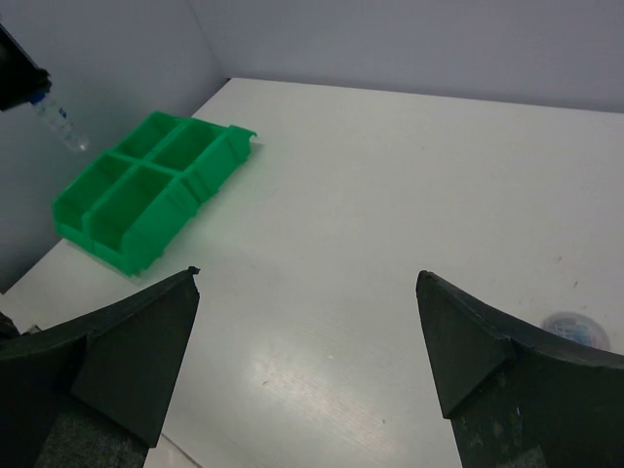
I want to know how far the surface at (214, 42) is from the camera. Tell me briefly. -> It's roughly 0.950m from the lens.
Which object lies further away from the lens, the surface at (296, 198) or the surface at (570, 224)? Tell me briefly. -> The surface at (296, 198), it's more distant.
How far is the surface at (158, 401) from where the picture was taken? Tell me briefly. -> About 0.115m.
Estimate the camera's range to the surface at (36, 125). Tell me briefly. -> It's about 0.699m away.
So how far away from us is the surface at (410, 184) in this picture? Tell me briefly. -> Its depth is about 0.596m.
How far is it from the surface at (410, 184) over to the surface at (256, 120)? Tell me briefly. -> Around 0.399m.
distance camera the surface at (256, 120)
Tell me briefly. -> 0.828m or so.
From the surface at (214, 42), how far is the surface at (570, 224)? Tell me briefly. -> I get 0.881m.
